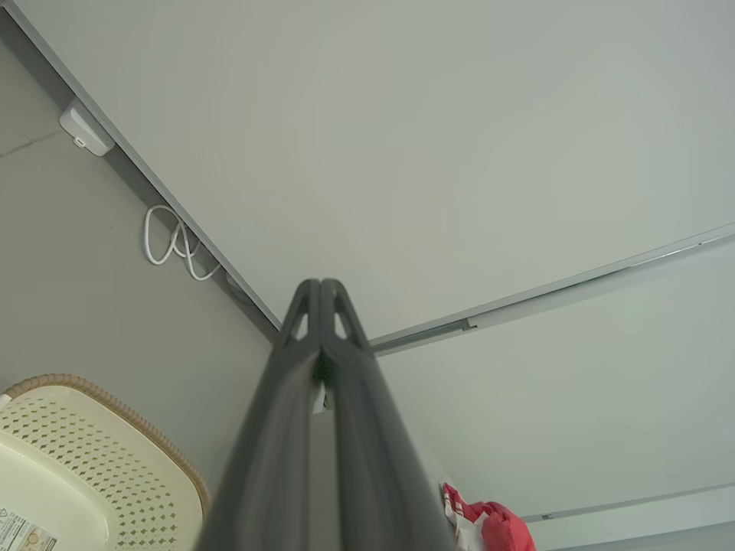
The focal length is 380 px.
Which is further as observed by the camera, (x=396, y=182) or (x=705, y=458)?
(x=705, y=458)

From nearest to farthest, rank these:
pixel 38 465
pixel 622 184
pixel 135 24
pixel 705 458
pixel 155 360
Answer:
pixel 38 465 → pixel 135 24 → pixel 155 360 → pixel 622 184 → pixel 705 458

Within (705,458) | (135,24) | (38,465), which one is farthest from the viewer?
(705,458)

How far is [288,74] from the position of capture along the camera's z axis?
0.574 meters

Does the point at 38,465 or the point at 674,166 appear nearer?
the point at 38,465

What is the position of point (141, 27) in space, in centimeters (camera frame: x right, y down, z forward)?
(-34.6, -38.3, 52.2)

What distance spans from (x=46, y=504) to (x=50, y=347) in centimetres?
19.5

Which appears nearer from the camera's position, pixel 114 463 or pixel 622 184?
pixel 114 463

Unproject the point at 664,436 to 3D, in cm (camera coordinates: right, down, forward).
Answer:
(89.3, 48.5, 118.3)

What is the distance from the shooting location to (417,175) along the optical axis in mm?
687

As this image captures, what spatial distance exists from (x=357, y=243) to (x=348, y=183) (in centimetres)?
13.6

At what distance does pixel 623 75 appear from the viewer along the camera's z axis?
1.940 feet

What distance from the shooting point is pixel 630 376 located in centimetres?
101.7

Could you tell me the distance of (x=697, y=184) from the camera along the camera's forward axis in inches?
27.73

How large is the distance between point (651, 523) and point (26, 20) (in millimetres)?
2149

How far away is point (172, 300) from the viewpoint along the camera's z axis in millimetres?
706

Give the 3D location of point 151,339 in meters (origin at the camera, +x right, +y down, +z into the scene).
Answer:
(-0.382, 0.115, 0.631)

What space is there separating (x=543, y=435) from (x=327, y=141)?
1.092m

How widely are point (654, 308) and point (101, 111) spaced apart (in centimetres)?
119.2

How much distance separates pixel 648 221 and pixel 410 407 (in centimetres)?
74.3

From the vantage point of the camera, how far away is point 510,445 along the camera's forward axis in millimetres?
1232

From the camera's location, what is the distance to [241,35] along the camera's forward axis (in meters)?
0.536

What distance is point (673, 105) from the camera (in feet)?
2.034
